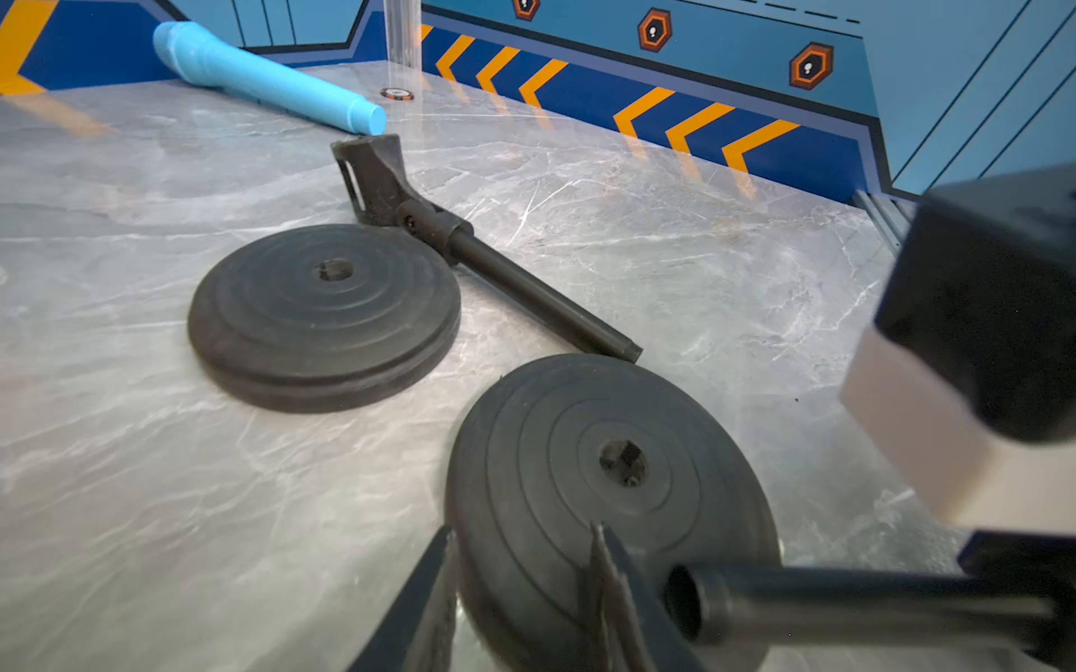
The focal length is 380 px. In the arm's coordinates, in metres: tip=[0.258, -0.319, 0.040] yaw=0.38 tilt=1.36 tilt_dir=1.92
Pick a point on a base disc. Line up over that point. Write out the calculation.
Base disc: pixel (323, 318)
Where the gripper would land: (519, 566)
Error right in the image ≈ -0.081 m
Error up in the image ≈ 0.078 m
Image right, in the arm's axes = (cos(yaw), sin(yaw)) = (cos(0.38), sin(0.38)) = (0.929, 0.371)
Image up, in the arm's axes = (-sin(yaw), cos(yaw)) = (-0.371, 0.929)
Move = error right × image right + error up × image up = -0.081 × (0.929, 0.371) + 0.078 × (-0.371, 0.929) = (-0.104, 0.042) m
Goal = tip + move = (0.258, -0.319) + (-0.104, 0.042) = (0.154, -0.277) m
Length of the move = √((-0.104)² + 0.042²) = 0.112 m
Lined up already (within 0.02 m)? 0.112 ≥ 0.02, so no
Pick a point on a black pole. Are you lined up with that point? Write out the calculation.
Black pole: pixel (726, 605)
Where the gripper would land: (519, 566)
Error right in the image ≈ 0.046 m
Error up in the image ≈ -0.012 m
Image right, in the arm's axes = (cos(yaw), sin(yaw)) = (cos(0.38), sin(0.38)) = (0.929, 0.371)
Image up, in the arm's axes = (-sin(yaw), cos(yaw)) = (-0.371, 0.929)
Move = error right × image right + error up × image up = 0.046 × (0.929, 0.371) + (-0.012) × (-0.371, 0.929) = (0.047, 0.006) m
Goal = tip + move = (0.258, -0.319) + (0.047, 0.006) = (0.305, -0.313) m
Length of the move = √(0.047² + 0.006²) = 0.047 m
Lined up (within 0.02 m)? 0.047 ≥ 0.02, so no
